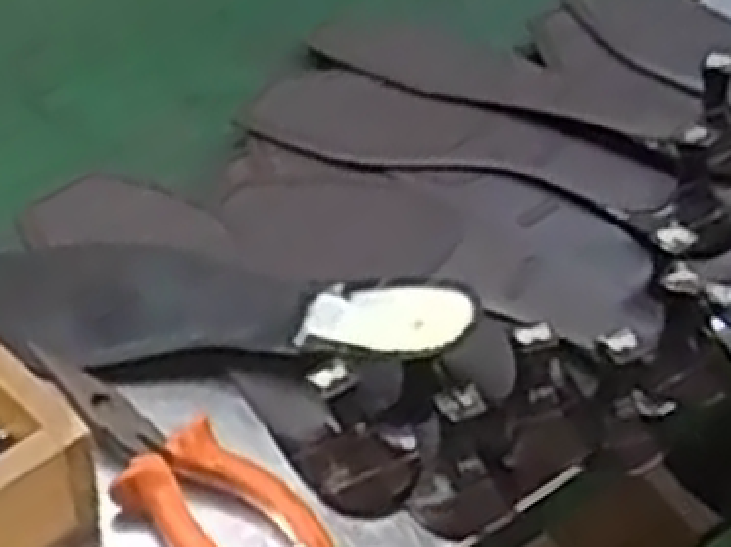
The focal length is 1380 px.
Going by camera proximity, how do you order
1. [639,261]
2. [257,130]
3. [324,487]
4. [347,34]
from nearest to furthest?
[324,487]
[639,261]
[257,130]
[347,34]

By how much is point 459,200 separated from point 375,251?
49 millimetres

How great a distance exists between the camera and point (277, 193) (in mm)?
687

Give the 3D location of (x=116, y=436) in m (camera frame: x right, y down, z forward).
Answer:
(-0.101, 0.066, 0.553)

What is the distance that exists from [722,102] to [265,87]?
23.2 cm

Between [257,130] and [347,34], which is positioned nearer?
[257,130]

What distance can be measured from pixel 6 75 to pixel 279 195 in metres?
0.203

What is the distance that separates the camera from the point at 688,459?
1.219 meters

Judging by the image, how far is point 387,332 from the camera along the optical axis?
56.1 cm

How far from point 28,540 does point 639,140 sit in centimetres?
36.3

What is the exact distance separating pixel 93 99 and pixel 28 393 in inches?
11.38

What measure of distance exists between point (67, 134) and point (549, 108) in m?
0.257

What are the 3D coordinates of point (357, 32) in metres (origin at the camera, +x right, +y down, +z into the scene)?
(-0.005, -0.136, 0.796)

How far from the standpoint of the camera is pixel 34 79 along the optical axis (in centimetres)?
78.2

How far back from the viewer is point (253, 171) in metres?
0.698

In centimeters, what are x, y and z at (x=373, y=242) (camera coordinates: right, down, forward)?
(0.4, -1.5, 65.9)

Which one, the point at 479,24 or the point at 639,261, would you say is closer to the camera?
the point at 639,261

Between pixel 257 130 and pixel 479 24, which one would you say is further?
pixel 479 24

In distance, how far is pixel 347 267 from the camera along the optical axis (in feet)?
2.138

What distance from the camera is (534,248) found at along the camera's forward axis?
25.42 inches

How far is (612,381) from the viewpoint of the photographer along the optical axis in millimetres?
589

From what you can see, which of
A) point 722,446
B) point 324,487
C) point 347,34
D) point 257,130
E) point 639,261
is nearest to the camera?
point 324,487

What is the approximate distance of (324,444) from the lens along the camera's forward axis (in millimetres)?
563
